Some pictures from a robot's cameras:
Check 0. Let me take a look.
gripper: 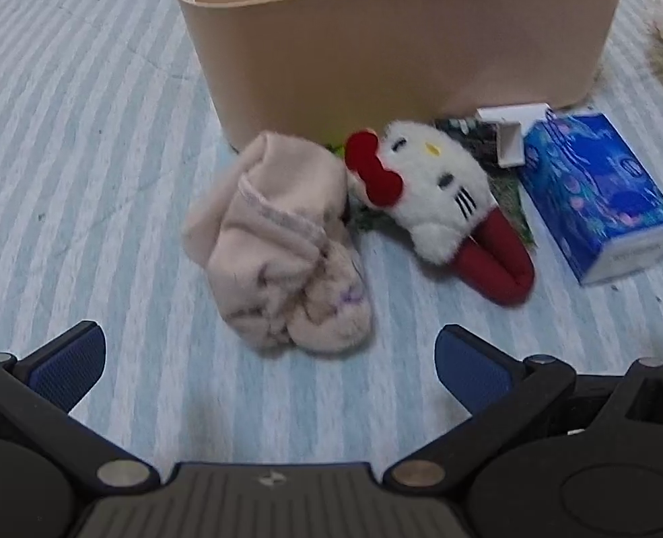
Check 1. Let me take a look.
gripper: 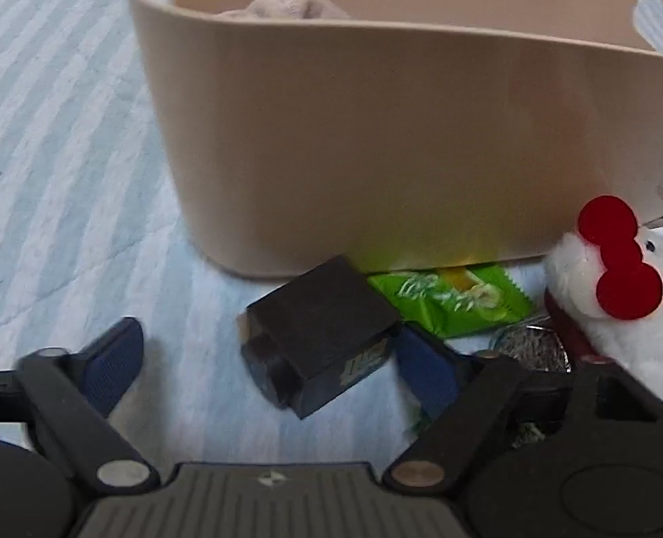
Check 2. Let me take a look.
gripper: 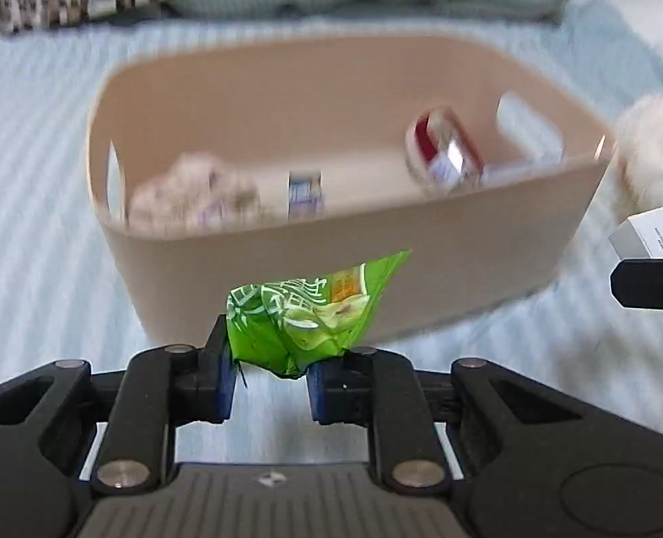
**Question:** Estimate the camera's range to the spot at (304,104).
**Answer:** 378 millimetres.

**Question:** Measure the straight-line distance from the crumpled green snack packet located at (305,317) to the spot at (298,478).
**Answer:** 58 millimetres.

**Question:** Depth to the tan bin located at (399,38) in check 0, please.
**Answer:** 242 millimetres.

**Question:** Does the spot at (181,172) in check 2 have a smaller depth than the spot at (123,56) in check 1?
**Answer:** No.

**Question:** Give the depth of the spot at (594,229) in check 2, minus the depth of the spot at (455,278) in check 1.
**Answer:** 186 millimetres.

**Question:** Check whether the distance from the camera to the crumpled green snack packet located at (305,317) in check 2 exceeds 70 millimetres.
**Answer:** Yes.

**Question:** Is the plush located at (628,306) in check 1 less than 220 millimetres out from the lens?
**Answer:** Yes.

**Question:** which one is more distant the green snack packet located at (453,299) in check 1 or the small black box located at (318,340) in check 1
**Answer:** The green snack packet.

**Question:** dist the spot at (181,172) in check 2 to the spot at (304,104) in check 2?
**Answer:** 128 millimetres.

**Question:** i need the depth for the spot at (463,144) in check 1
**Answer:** 134 millimetres.

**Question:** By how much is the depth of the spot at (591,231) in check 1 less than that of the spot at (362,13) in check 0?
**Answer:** 77 millimetres.

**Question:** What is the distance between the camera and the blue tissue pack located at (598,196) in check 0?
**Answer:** 244 millimetres.

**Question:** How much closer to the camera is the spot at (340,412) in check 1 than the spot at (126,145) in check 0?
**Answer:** 150 millimetres.

